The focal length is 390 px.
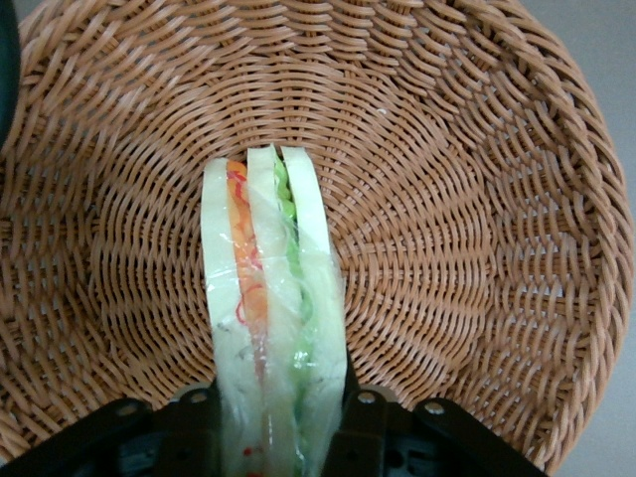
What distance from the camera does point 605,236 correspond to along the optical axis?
0.525 feet

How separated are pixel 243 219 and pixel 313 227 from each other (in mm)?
28

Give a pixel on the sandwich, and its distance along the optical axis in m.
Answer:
[269, 319], 0.135 m

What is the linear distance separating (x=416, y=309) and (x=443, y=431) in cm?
10.8

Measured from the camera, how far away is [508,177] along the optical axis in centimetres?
19.2

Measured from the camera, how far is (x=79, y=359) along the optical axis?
200 mm

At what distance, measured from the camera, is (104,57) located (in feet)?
0.552

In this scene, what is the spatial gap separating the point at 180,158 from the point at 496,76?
0.156 m

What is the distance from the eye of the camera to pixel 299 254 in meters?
0.149

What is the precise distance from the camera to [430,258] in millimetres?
203

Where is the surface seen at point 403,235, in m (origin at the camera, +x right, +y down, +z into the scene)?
(0.043, -0.005, 0.201)

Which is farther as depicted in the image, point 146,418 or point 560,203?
point 560,203

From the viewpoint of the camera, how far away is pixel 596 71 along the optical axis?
0.211 metres

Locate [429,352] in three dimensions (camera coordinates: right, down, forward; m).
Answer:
(0.059, 0.059, 0.209)

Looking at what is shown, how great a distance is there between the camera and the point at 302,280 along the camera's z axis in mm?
143

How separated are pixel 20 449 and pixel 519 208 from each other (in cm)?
25.7

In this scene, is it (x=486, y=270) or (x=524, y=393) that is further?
(x=486, y=270)

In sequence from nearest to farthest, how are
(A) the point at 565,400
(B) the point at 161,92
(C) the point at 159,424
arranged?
(C) the point at 159,424
(A) the point at 565,400
(B) the point at 161,92
